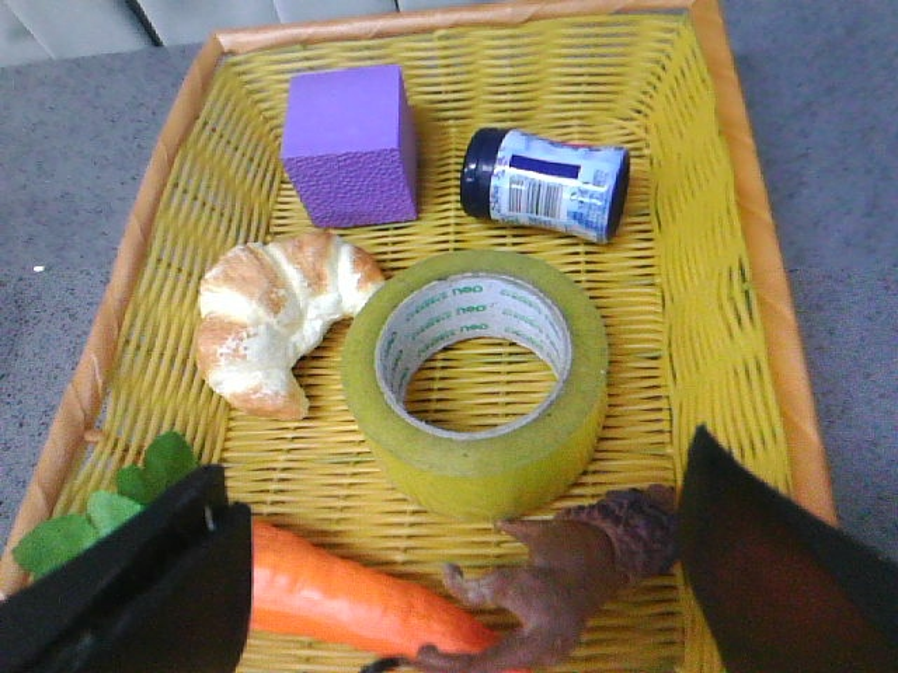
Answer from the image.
### Which is closer to the hand's fingertips, the croissant seen at column 274, row 338 or the carrot seen at column 352, row 596?
the carrot

### L/R offset to the blue label seen at column 547, row 184 from the tips?
right: 2 in

### Do you need to move left to be aligned with the purple block seen at column 348, row 145?
yes

### Is the brown toy seen at column 575, row 575 sitting left or right of the fingertips?
right

### What's the along-axis gap between the gripper tips and the purple block seen at column 348, row 145?
10 in

### To get my fingers lined up with the yellow basket seen at column 730, row 211, which way and how far do I move sideways?
right: 5 in

